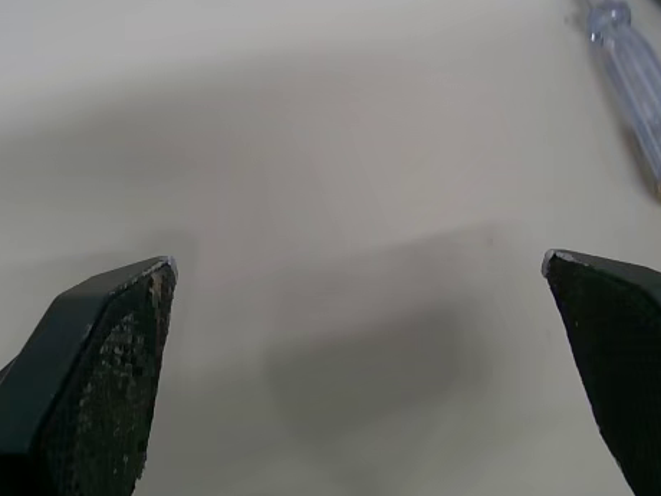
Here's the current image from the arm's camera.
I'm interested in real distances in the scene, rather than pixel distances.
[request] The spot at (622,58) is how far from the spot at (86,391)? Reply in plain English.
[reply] Looks like 15.8 centimeters.
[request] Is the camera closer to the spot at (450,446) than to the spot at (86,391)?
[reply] nope
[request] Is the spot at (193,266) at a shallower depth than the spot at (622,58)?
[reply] yep
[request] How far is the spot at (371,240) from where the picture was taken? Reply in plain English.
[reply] 12.6 centimeters from the camera.
